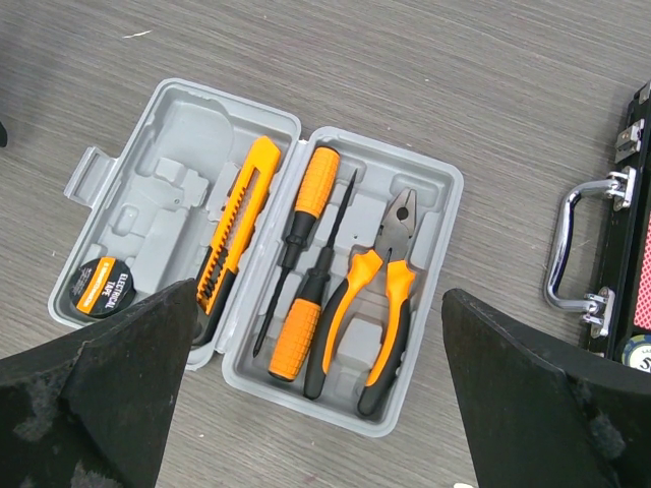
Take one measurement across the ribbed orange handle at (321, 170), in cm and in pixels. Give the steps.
Real size ≈ 5.2 cm
Edges: (307, 212), (329, 148)
Size in pixels = √((329 − 307)² + (212 − 148)²) = 68 px
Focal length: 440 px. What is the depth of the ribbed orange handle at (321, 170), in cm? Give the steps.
Distance = focal length × real size ÷ size in pixels = 440 × 5.2 ÷ 68 = 33.6 cm
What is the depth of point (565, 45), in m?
0.383
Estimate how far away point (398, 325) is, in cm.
29.6
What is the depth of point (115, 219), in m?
0.326
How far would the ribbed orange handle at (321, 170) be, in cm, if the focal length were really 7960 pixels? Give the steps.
Distance = focal length × real size ÷ size in pixels = 7960 × 5.2 ÷ 68 = 608.7 cm
